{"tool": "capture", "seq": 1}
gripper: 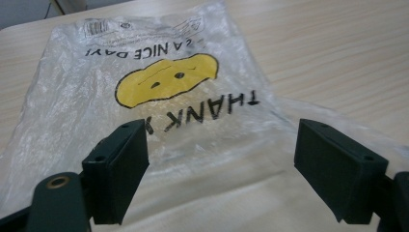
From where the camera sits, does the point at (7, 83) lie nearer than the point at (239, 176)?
no
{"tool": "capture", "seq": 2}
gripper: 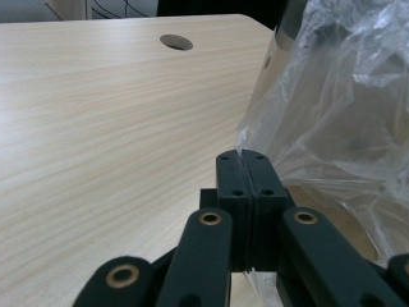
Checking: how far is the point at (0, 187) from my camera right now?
around 0.190 metres
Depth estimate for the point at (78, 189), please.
around 0.202 metres
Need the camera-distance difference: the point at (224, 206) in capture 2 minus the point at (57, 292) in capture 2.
around -0.076 metres
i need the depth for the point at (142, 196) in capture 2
around 0.211 metres
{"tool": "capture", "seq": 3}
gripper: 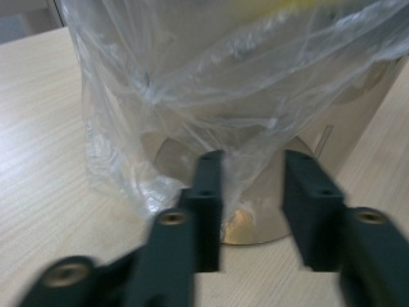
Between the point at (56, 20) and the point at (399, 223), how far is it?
around 1.735 metres
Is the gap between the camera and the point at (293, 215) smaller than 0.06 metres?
no
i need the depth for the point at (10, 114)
around 0.286 metres
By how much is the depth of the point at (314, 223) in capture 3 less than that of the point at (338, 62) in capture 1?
0.138 metres
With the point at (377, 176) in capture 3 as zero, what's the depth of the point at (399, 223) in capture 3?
around -0.033 metres
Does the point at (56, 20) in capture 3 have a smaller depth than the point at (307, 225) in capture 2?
no
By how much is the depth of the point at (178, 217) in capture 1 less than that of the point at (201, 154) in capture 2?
0.123 metres
